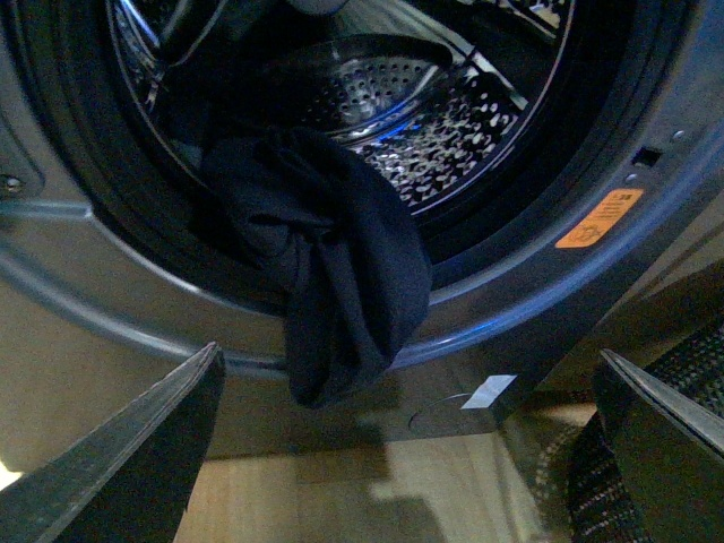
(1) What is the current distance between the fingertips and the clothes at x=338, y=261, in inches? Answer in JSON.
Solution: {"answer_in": 9.0}
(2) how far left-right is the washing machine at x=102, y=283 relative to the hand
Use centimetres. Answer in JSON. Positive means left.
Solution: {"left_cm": 18.8}
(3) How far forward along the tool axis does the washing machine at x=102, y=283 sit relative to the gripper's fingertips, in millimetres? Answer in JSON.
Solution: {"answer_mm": 186}
